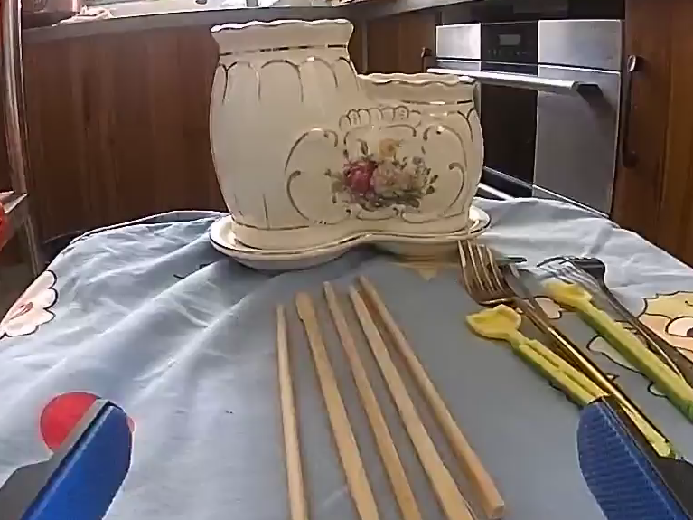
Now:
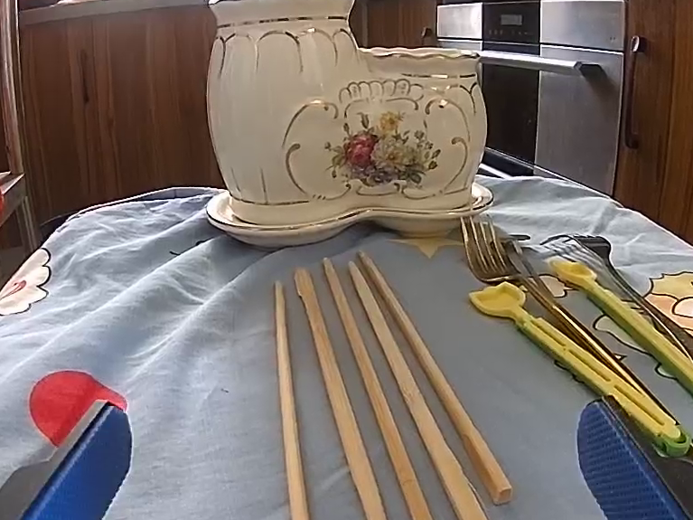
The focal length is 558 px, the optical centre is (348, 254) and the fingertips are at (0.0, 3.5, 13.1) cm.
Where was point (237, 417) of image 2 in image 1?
[242, 437]
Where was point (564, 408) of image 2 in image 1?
[557, 427]
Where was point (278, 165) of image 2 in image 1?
[280, 192]
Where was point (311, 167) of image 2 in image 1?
[311, 193]
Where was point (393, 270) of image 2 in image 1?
[392, 293]
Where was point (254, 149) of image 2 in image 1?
[256, 175]
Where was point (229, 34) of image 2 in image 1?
[230, 62]
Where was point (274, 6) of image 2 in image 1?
[275, 35]
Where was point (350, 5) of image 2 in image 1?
[349, 33]
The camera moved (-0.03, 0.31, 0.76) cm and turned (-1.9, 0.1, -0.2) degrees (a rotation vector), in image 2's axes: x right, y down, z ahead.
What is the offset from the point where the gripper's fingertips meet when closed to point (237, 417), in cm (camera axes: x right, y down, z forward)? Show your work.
In image 1: (242, 437)
Lens distortion: small
Without the rotation = (242, 437) rotated by (1.9, -0.1, 0.2) degrees = (241, 416)
Shift in x = 241 - 237 = 4 px, too small to triangulate
Depth: about 18.6 cm
Right of the camera: about -3.9 cm
Down from the camera: about 5.7 cm
Offset = (right, down, depth) - fingertips = (-3.9, 5.7, 18.6) - (0.0, 3.5, 13.1) = (-3.9, 2.2, 5.5) cm
If I closed now, would that point be between the fingertips? no
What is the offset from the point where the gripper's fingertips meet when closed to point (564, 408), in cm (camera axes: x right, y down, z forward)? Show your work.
In image 1: (557, 427)
Lens distortion: too large to triangulate
Depth: about 18.7 cm
Right of the camera: about 7.9 cm
Down from the camera: about 5.6 cm
Offset = (right, down, depth) - fingertips = (7.9, 5.6, 18.7) - (0.0, 3.5, 13.1) = (7.9, 2.1, 5.6) cm
If I closed now, would that point be between the fingertips? no
